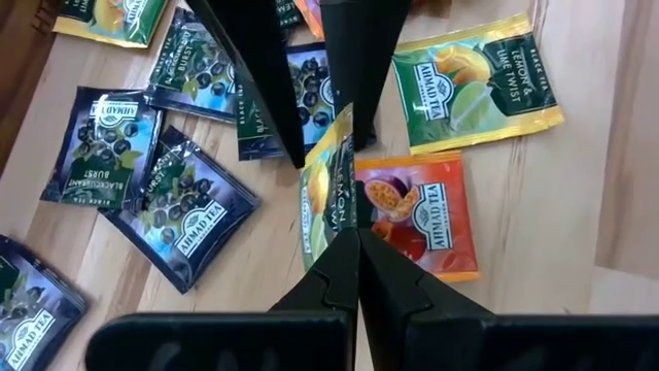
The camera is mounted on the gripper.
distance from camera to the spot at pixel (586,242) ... 15.7 centimetres
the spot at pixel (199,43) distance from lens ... 20.5 centimetres
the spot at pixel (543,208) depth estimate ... 16.2 centimetres
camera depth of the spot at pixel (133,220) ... 19.1 centimetres
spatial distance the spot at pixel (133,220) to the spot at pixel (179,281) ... 4.7 centimetres
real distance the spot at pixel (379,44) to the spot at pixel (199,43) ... 14.6 centimetres
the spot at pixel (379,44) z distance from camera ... 10.5 centimetres
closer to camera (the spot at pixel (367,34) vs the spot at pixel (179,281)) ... The spot at pixel (367,34)
